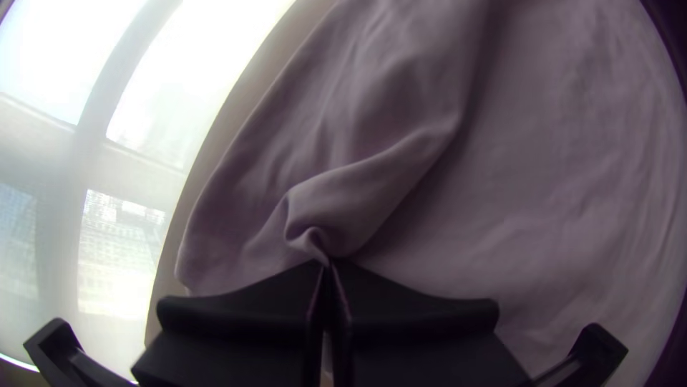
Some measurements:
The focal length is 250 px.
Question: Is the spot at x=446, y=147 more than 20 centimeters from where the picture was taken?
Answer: no

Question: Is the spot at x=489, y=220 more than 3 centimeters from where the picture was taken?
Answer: yes

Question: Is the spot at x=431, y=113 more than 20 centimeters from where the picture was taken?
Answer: no

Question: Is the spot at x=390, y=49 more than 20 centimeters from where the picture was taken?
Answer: no

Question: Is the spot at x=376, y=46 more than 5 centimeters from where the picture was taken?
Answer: yes

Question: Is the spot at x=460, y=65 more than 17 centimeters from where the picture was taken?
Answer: no

